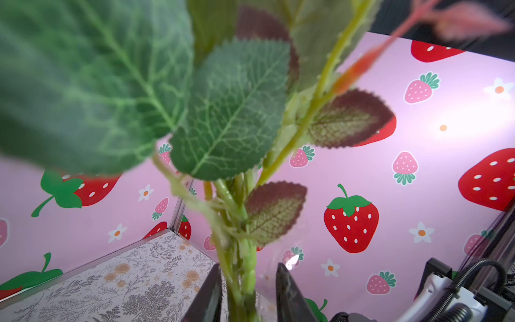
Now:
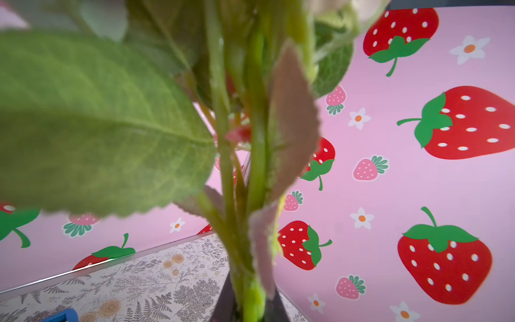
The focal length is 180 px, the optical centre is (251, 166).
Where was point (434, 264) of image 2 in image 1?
[347, 225]
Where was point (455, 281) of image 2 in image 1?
[359, 235]
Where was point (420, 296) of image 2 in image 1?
[340, 251]
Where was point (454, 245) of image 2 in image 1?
[358, 210]
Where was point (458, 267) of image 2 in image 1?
[360, 225]
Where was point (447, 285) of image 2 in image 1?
[355, 239]
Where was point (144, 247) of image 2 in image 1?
[75, 265]
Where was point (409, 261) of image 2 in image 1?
[332, 227]
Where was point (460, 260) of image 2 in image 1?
[361, 220]
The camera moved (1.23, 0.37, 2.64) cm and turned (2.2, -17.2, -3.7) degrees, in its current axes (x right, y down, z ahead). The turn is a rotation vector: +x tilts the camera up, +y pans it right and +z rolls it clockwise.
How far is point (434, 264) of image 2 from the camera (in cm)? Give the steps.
In image 1: (347, 225)
Lens distortion: small, but non-square pixels can throw off triangulation
Depth ≈ 47.0 cm
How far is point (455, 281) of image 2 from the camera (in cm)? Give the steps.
In image 1: (359, 235)
Lens distortion: small, but non-square pixels can throw off triangulation
Depth ≈ 44.8 cm
